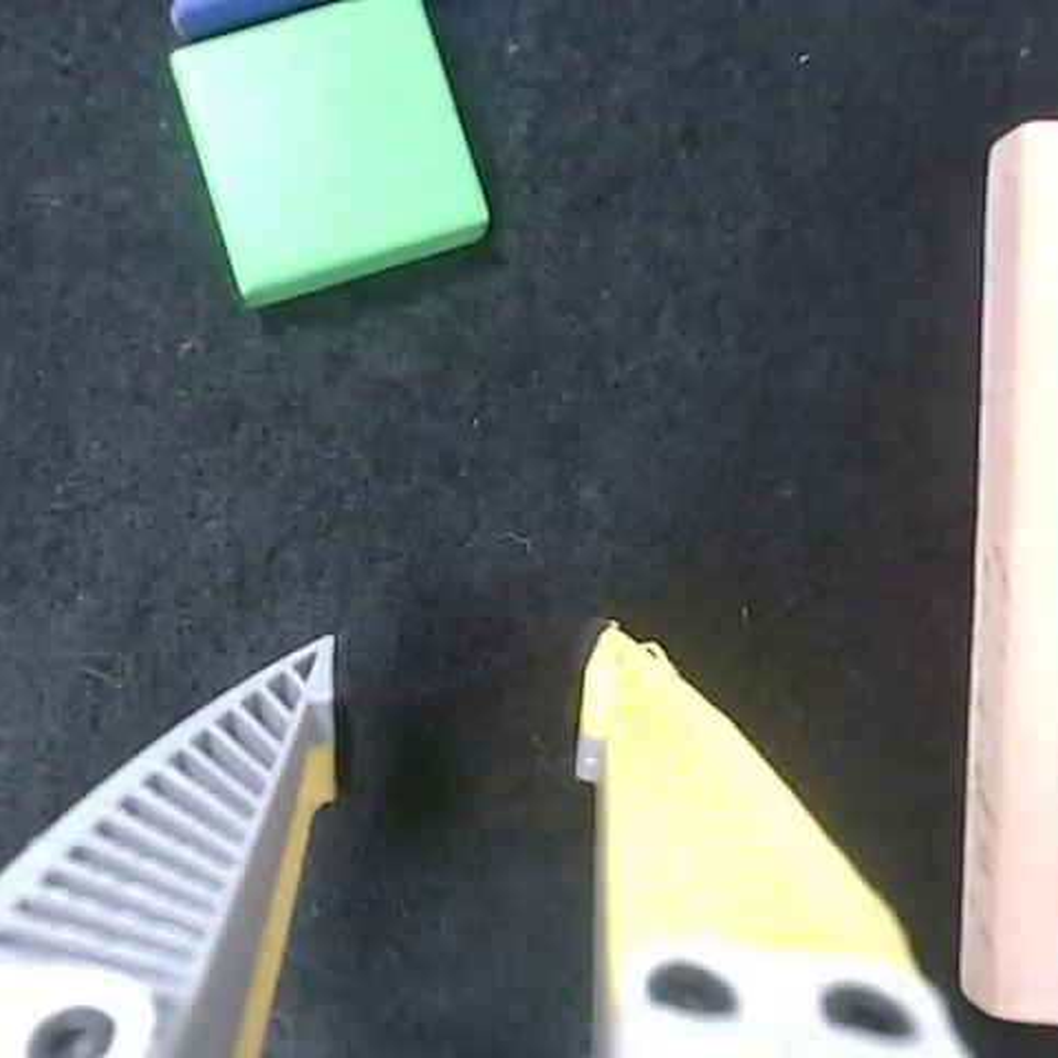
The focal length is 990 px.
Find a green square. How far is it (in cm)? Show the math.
Pixel: (325, 146)
Opposite edges: (205, 182), (452, 107)
Size in pixels = √((452 - 205)² + (182 - 107)²) = 258 px
Real size ≈ 3.8 cm
Distance from the camera = focal length × real size / size in pixels = 990 × 3.8 / 258 = 14.6 cm
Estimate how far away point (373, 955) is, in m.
0.15
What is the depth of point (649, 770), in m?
0.11
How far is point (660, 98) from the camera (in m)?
0.16
